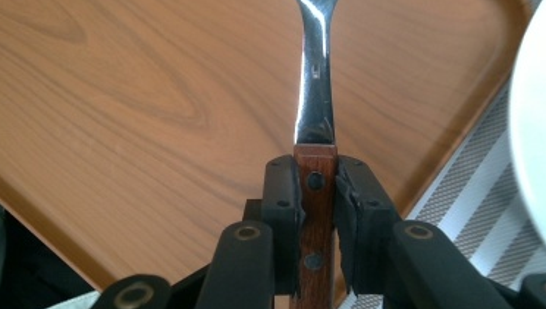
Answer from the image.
What is the direct line distance between the surface at [257, 233] and the surface at [498, 97], in centimetres?
15 centimeters

Quick one: depth of the surface at [446, 151], in centimetres?
16 centimeters

Estimate the true distance between the surface at [153, 227] and the surface at [446, 151]. Answer in centimetres.
17 centimeters

Distance of the surface at [113, 30] from camera < 10 centimeters? Yes or no?
no

What is the distance between the surface at [113, 30] and the surface at [289, 28], measured point to point, in centimetres?
12 centimeters

